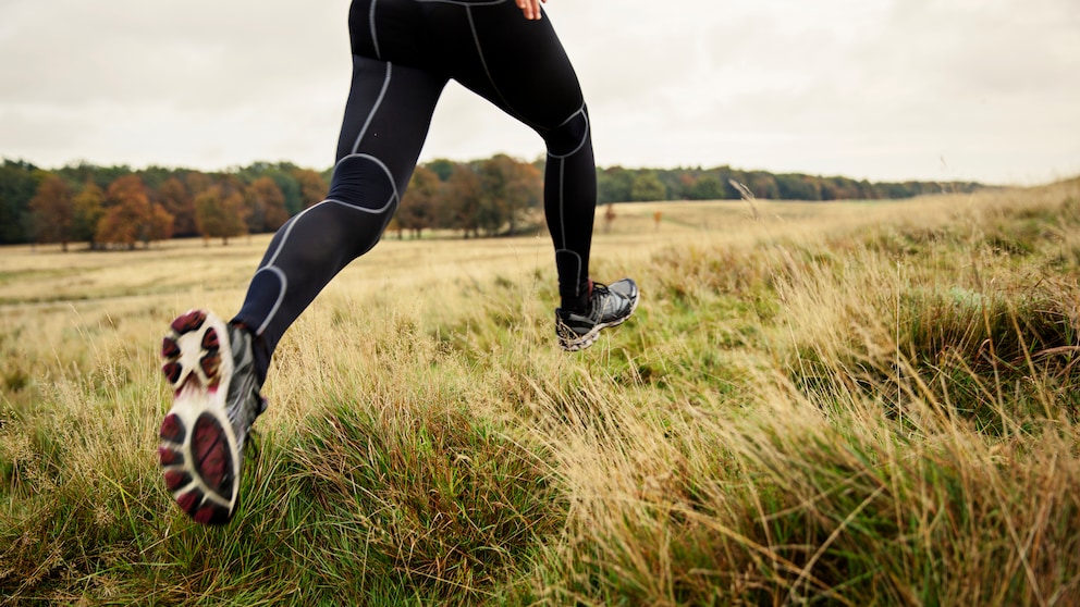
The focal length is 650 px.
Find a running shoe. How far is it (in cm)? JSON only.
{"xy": [208, 412], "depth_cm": 81.9}
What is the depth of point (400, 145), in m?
1.071
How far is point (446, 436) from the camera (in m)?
1.163
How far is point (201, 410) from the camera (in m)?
0.817
